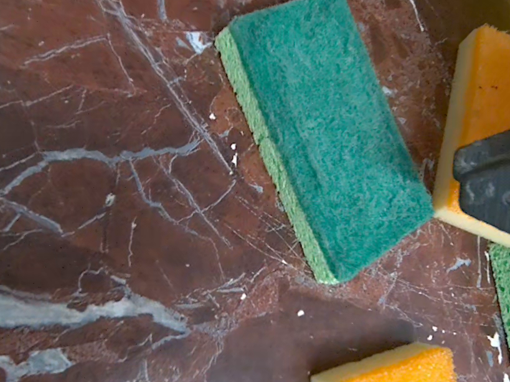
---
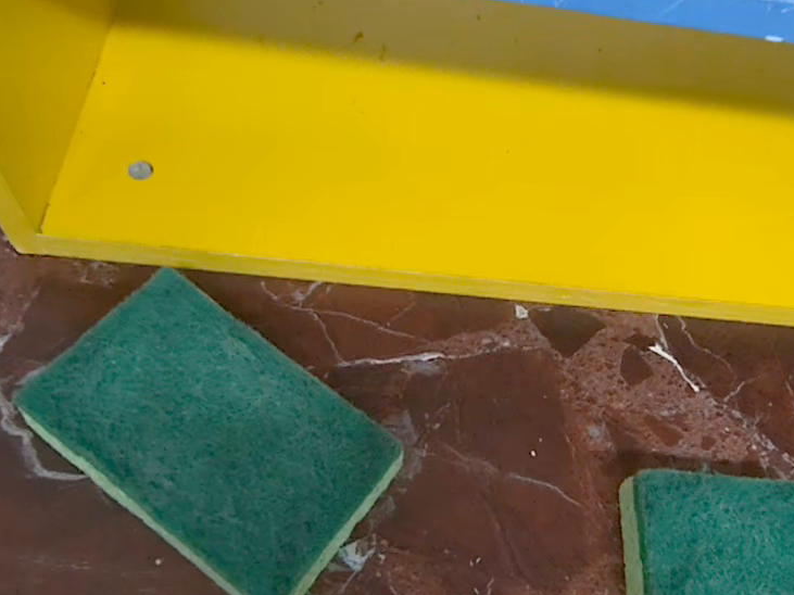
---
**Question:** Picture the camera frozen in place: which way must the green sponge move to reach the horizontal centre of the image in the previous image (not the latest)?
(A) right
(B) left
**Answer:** B

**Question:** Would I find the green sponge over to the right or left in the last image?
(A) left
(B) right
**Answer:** A

